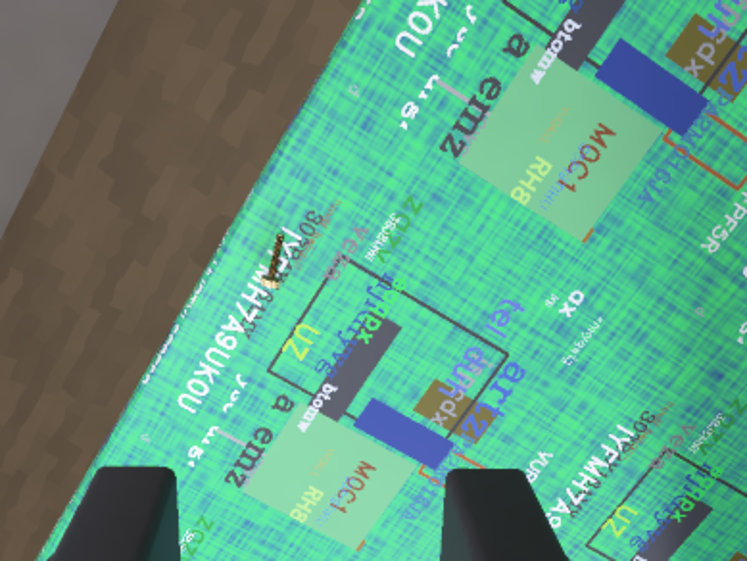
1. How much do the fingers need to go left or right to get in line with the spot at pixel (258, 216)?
Looks like 0.02 m left.
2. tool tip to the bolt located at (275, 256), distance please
The bolt located at (275, 256) is 0.21 m away.
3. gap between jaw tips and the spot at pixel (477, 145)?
That's about 0.22 m.
